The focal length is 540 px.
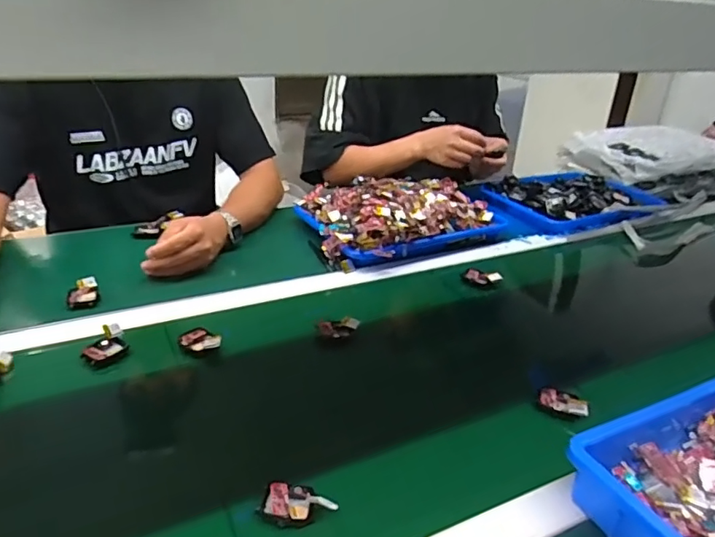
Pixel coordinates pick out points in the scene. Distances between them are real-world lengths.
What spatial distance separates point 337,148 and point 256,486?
873mm

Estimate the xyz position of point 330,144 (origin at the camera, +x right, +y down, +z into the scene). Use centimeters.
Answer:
(-5.8, -26.7, 117.9)

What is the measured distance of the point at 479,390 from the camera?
1.269 metres

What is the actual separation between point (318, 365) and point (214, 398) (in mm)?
275

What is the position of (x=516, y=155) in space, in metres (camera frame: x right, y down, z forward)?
(0.734, -0.524, 2.515)

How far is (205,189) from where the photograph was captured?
3.560 ft

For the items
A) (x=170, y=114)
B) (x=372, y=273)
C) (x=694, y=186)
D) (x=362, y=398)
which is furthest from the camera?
(x=362, y=398)

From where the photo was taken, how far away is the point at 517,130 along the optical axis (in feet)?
8.247

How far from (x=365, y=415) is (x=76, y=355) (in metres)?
0.878

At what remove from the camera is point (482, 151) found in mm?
1077

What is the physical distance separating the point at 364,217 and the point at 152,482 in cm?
85.6

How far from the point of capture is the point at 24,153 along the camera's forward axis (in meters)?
0.879

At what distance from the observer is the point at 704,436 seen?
529 millimetres

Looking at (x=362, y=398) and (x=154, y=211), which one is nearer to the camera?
(x=154, y=211)

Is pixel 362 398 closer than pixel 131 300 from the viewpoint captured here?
No

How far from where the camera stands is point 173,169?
1.027 metres

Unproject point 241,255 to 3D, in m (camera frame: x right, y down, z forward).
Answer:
(-0.191, -0.021, 0.898)

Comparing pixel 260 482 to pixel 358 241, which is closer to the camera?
pixel 358 241

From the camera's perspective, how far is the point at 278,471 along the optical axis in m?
1.406

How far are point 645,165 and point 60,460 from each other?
1.341 m

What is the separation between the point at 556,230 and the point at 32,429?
1001 mm

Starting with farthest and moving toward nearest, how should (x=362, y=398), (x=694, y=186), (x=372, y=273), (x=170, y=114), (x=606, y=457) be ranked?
(x=362, y=398) → (x=694, y=186) → (x=170, y=114) → (x=372, y=273) → (x=606, y=457)

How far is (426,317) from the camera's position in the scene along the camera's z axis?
51.87 inches
